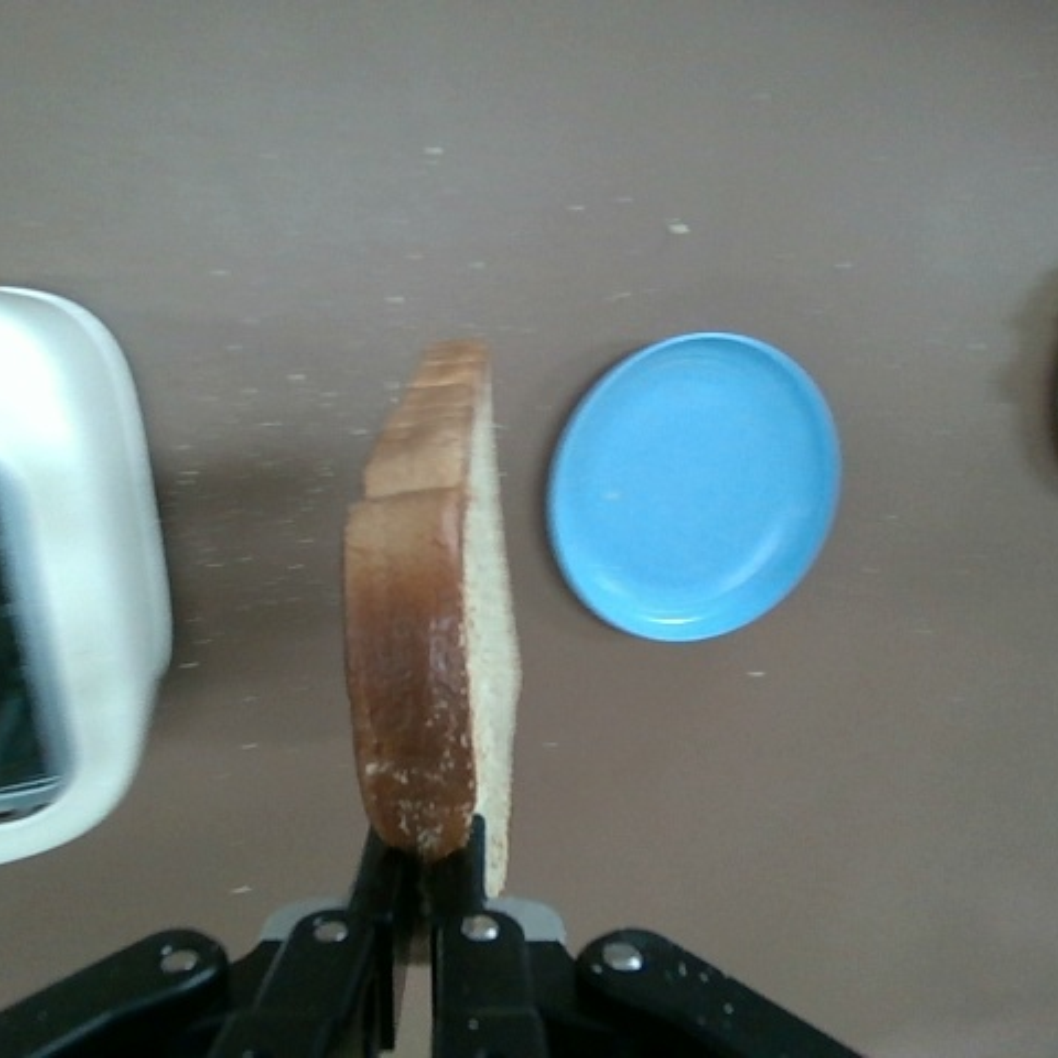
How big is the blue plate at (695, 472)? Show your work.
Real size ~ 19.4 cm
Opposite edges: (694, 336), (694, 638)
Size in pixels = 638 - 336 = 302 px
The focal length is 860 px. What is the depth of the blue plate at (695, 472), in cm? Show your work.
Distance = focal length * real size / size in pixels = 860 * 19.4 / 302 = 55.2 cm
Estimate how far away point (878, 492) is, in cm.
60.4
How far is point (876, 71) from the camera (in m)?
0.525
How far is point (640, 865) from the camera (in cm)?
62.6
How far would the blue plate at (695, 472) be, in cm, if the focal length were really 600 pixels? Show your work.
Distance = focal length * real size / size in pixels = 600 * 19.4 / 302 = 38.5 cm
